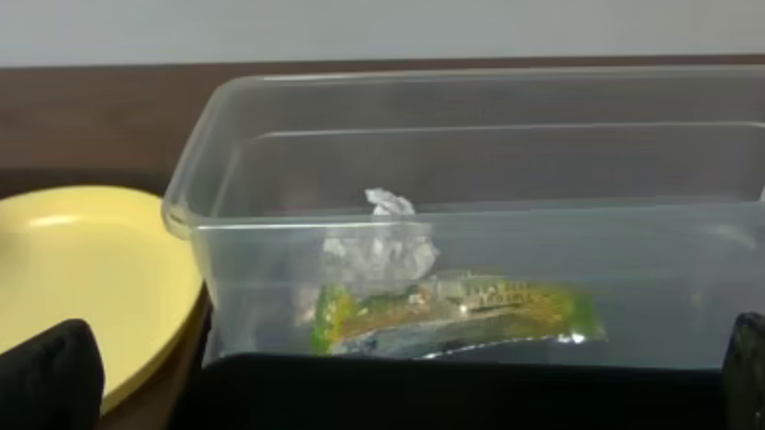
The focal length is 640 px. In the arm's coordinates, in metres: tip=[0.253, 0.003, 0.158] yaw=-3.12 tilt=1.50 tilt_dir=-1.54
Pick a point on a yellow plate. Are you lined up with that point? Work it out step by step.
Yellow plate: at (59, 255)
Spot straight below the gripper: below the picture
Error right in the picture ≈ -0.206 m
Error up in the picture ≈ 0.224 m
Picture right, in the arm's axes = (cos(yaw), sin(yaw)) = (cos(-3.12), sin(-3.12)) = (-1.000, -0.022)
Picture up, in the arm's axes = (-sin(yaw), cos(yaw)) = (0.022, -1.000)
Move = error right × picture right + error up × picture up = -0.206 × (-1.000, -0.022) + 0.224 × (0.022, -1.000) = (0.211, -0.219) m
Goal = tip + move = (0.253, 0.003) + (0.211, -0.219) = (0.464, -0.216) m
Length of the move = √(0.211² + (-0.219)²) = 0.304 m
Lined up (within 0.02 m)? 0.304 ≥ 0.02, so no
